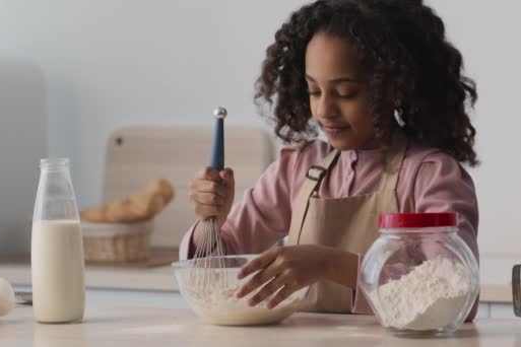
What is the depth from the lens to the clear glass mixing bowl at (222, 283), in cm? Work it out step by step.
Edges: (180, 294), (305, 290)
Actual size across the line of sight ≈ 18.1 cm
Size in pixels = √((305 − 180)² + (294 − 290)²) = 125 px
Focal length ≈ 1660 px
Distance from the camera = focal length × actual size ÷ size in pixels = 1660 × 18.1 ÷ 125 = 240.4 cm
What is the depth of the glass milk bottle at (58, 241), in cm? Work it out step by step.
Edges: (54, 158), (59, 323)
Actual size across the line of sight ≈ 24.1 cm
Size in pixels = √((59 − 54)² + (323 − 158)²) = 165 px
Distance from the camera = focal length × actual size ÷ size in pixels = 1660 × 24.1 ÷ 165 = 242.5 cm
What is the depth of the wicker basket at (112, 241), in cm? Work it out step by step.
Edges: (83, 242), (150, 241)
Actual size across the line of sight ≈ 15.4 cm
Size in pixels = √((150 − 83)² + (242 − 241)²) = 67 px
Distance from the camera = focal length × actual size ÷ size in pixels = 1660 × 15.4 ÷ 67 = 381.6 cm
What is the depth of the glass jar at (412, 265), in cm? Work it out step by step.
Edges: (419, 212), (419, 332)
Actual size across the line of sight ≈ 16.2 cm
Size in pixels = 332 − 212 = 120 px
Distance from the camera = focal length × actual size ÷ size in pixels = 1660 × 16.2 ÷ 120 = 224.1 cm
